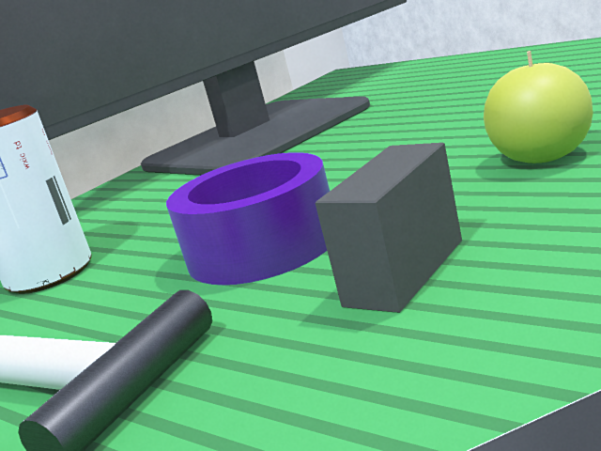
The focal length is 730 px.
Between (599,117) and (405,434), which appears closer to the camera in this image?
(405,434)

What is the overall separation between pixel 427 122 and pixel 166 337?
1.313ft

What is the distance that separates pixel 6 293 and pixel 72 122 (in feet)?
0.578

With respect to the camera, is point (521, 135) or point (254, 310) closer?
point (254, 310)

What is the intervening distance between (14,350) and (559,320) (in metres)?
0.268

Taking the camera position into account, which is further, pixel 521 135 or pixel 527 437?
pixel 521 135

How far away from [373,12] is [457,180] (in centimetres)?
44.9

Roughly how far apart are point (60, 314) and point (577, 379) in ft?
1.052

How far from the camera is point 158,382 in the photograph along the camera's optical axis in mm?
357

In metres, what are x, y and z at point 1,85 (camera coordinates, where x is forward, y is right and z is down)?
(0.589, -0.242, -0.113)

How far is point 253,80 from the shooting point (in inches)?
30.95

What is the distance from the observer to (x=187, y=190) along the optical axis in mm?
485

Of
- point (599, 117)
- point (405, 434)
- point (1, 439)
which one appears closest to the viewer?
point (405, 434)

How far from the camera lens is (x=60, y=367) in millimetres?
354

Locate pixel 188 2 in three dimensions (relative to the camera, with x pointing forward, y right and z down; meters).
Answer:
(0.708, -0.109, -0.217)

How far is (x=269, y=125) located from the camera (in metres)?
0.786

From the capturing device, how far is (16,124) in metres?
0.482

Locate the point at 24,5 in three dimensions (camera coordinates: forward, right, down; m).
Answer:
(0.596, -0.226, -0.181)

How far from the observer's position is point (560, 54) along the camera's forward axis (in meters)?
0.807

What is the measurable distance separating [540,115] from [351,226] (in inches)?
7.40

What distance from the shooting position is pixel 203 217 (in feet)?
1.412

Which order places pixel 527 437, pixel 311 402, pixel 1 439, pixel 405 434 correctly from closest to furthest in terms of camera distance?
1. pixel 527 437
2. pixel 405 434
3. pixel 311 402
4. pixel 1 439

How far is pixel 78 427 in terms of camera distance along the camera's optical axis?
306 millimetres
